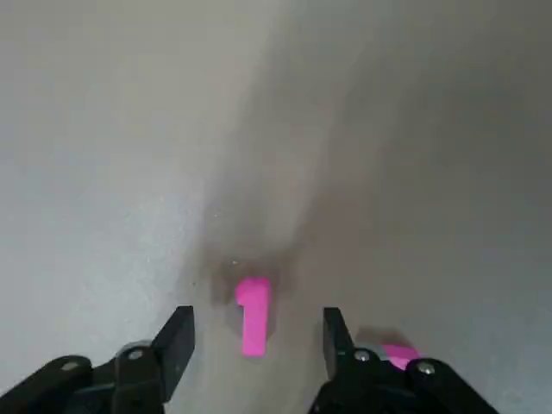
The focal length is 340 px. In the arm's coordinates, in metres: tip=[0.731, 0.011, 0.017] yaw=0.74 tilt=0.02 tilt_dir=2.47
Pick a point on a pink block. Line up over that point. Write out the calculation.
Pink block: pixel (254, 289)
Going straight down, the gripper lands at: (260, 313)
Offset right in the picture ≈ -0.003 m
Offset up in the picture ≈ 0.012 m
Picture right, in the arm's axes = (cos(yaw), sin(yaw)) = (cos(0.74), sin(0.74)) = (0.738, 0.674)
Picture up, in the arm's axes = (-sin(yaw), cos(yaw)) = (-0.674, 0.738)
Move = offset right * picture right + offset up * picture up = -0.003 * (0.738, 0.674) + 0.012 * (-0.674, 0.738) = (-0.010, 0.007) m
Goal = tip + move = (0.731, 0.011) + (-0.010, 0.007) = (0.721, 0.018) m
Distance to move = sqrt((-0.010)^2 + 0.007^2) = 0.012 m
Already lined up (within 0.02 m)? 0.012 < 0.02, so yes
